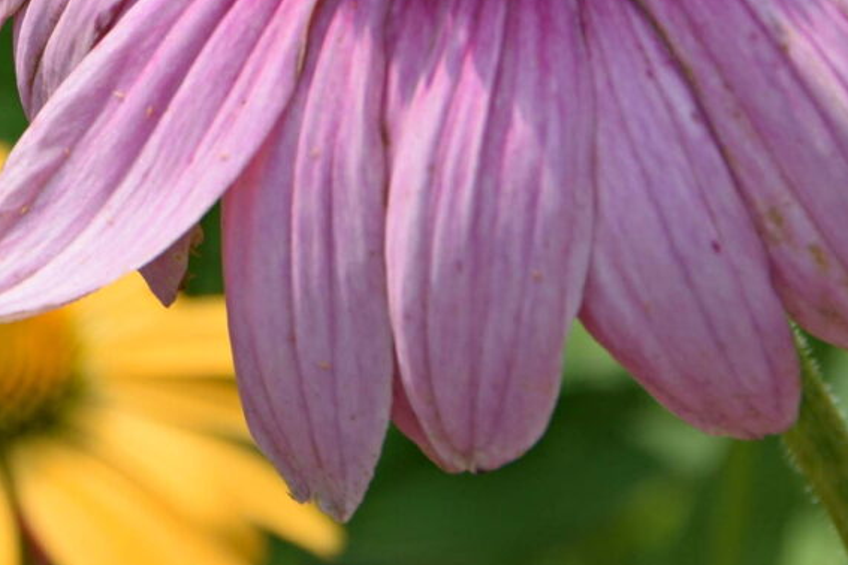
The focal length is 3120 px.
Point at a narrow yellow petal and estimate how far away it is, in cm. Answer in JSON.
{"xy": [184, 404], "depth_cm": 30.1}
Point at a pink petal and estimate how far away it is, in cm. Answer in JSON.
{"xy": [320, 253], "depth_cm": 19.2}
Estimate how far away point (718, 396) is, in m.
0.186
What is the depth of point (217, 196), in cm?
19.3
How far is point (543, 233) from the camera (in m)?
0.186
